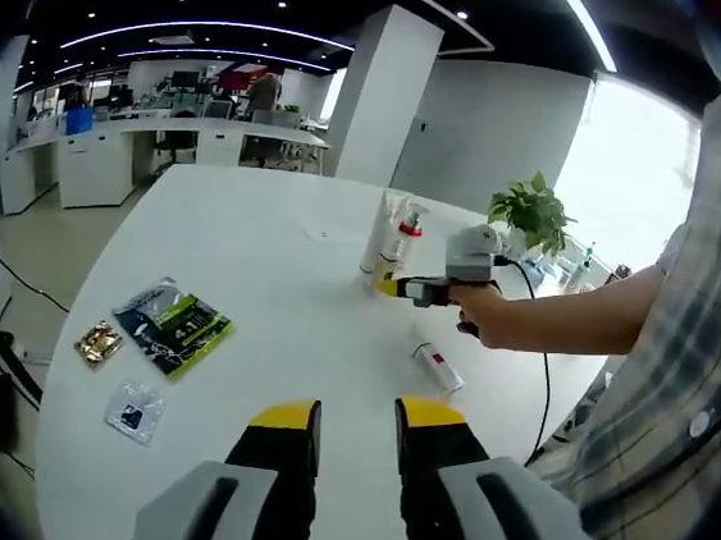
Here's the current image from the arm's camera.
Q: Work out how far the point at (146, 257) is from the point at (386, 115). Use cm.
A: 280 centimetres.
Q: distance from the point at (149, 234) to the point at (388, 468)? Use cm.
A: 57 centimetres.
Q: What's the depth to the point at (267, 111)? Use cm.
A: 294 centimetres.
